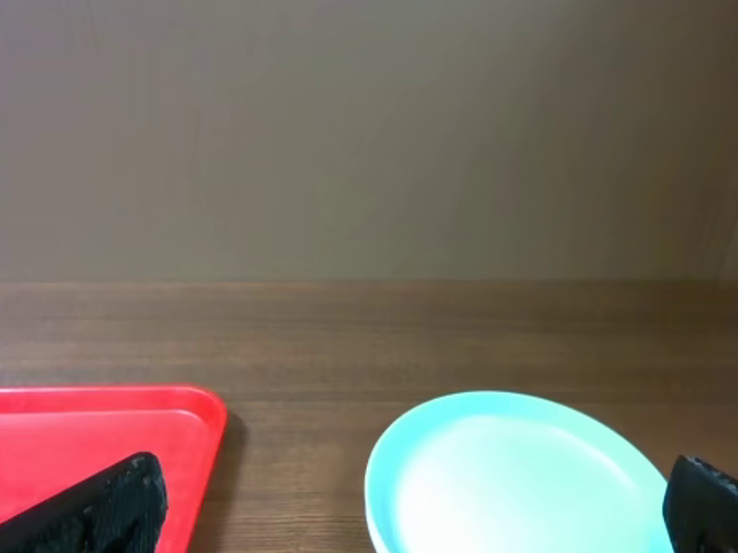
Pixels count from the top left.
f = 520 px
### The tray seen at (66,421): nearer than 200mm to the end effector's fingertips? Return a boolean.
False

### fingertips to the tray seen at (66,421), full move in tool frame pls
255mm to the left; 174mm down; 228mm forward

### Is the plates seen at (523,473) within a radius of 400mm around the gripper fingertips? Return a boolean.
True

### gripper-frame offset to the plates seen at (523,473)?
70mm to the right; 182mm down; 190mm forward

